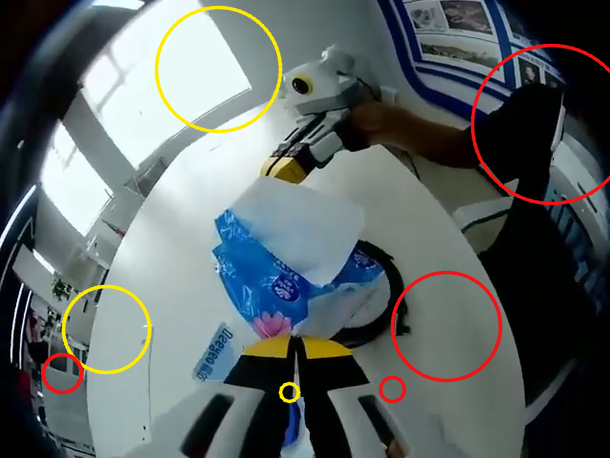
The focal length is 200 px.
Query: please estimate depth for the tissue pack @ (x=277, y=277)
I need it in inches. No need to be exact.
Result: 4 in
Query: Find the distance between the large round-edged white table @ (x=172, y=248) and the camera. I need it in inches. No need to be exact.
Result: 18 in
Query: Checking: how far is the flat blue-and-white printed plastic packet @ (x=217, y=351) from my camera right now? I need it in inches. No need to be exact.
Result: 8 in
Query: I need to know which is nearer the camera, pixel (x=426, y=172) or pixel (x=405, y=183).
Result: pixel (x=405, y=183)
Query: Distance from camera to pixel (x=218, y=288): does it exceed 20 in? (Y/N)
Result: N
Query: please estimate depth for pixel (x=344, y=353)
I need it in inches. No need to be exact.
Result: 3 in
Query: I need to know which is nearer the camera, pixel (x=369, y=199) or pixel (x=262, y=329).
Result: pixel (x=262, y=329)
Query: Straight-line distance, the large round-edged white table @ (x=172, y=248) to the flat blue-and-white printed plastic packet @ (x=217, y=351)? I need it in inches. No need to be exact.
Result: 14 in
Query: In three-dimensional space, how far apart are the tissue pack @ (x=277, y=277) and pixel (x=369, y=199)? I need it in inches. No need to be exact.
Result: 10 in
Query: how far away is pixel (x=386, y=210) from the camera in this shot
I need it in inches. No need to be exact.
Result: 11 in
